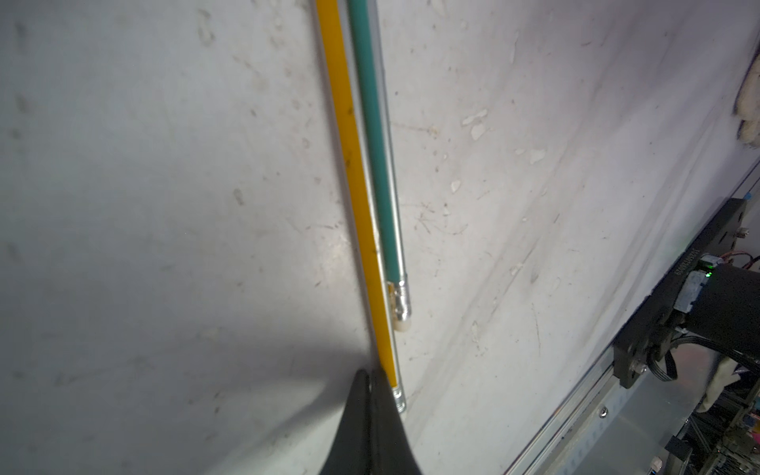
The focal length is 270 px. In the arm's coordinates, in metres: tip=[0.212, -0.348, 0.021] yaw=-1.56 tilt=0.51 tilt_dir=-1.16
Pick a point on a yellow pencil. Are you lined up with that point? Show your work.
Yellow pencil: pixel (339, 60)
Where the gripper would land: (374, 385)
Gap right in the picture ≈ -0.010 m
Gap up in the picture ≈ 0.094 m
Picture right, in the arm's axes = (cos(yaw), sin(yaw)) = (cos(-1.56), sin(-1.56)) = (0.011, -1.000)
Picture up, in the arm's axes = (-sin(yaw), cos(yaw)) = (1.000, 0.011)
Move = gap right × picture right + gap up × picture up = -0.010 × (0.011, -1.000) + 0.094 × (1.000, 0.011) = (0.094, 0.011) m
Target = tip + move = (0.212, -0.348) + (0.094, 0.011) = (0.306, -0.337) m
Length of the move = √(0.094² + 0.011²) = 0.095 m
Lined up (within 0.02 m)? 0.095 ≥ 0.02, so no
